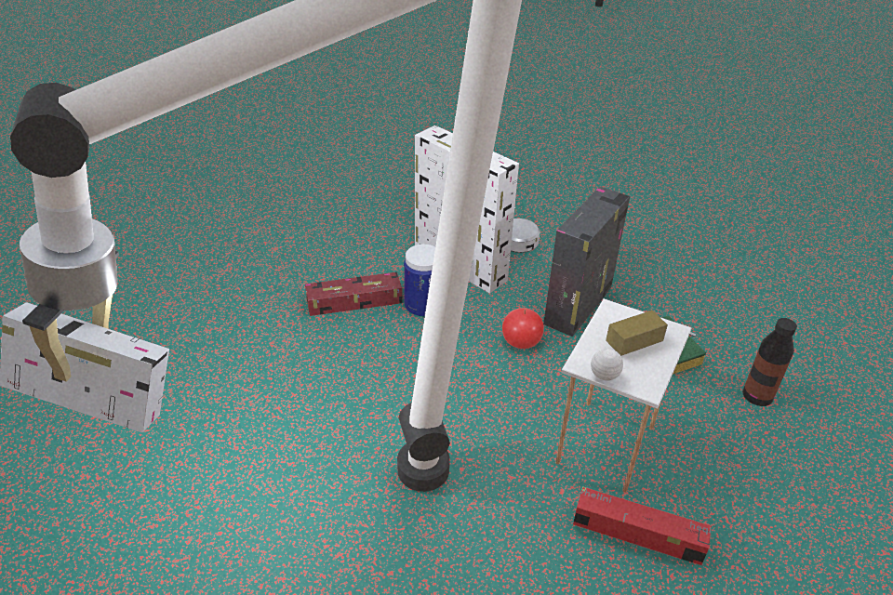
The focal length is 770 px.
Input: When you look at this picture and think about how far things are from the camera, which would you say is nearer, the box near (636, 332) or the can near (524, 235)?
Output: In the comparison between the box near (636, 332) and the can near (524, 235), the closer to the camera is the box.
Input: the depth at the jar near (418, 277)?
Output: The estimated depth of the jar near (418, 277) from the camera is 138.5 cm.
Input: Tell me the distance from the viewpoint to the spot at (599, 492).
Output: The camera is separated from the spot at (599, 492) by 109.9 cm.
Input: What is the depth value of the spot at (594, 514)?
Output: Seen from the camera, the spot at (594, 514) lies at a depth of 107.4 cm.
Input: From the can near (524, 235), how far is the jar near (418, 277)?
Output: Straight-line distance, the can near (524, 235) to the jar near (418, 277): 31.9 cm.
